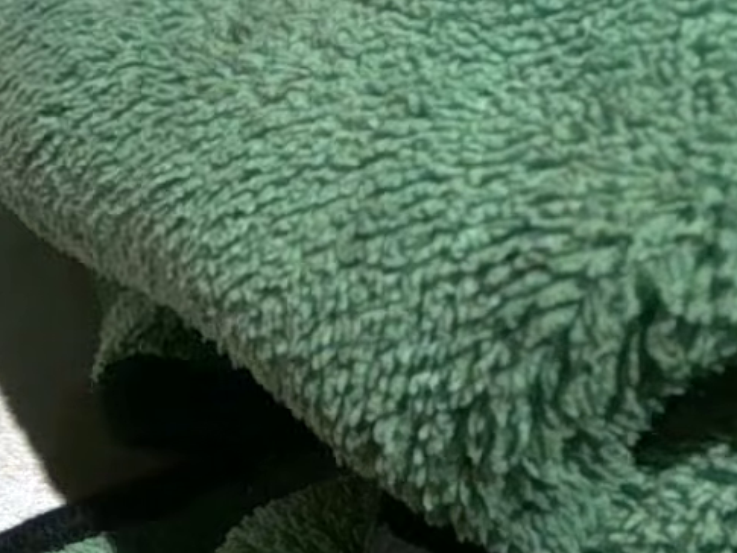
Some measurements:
Camera-to-spot at (91,442) range? 157 millimetres.
For this image, determine the depth of the spot at (85,389). 162 millimetres.
Please verify whether the lens is less than 310 millimetres from the spot at (34,461). Yes.
Find the distance between the spot at (61,503) and the camera. 152 millimetres.
distance from the spot at (15,243) to the spot at (85,389)? 28 millimetres.
Tell me the distance from the camera to the spot at (15,243). 171 millimetres.
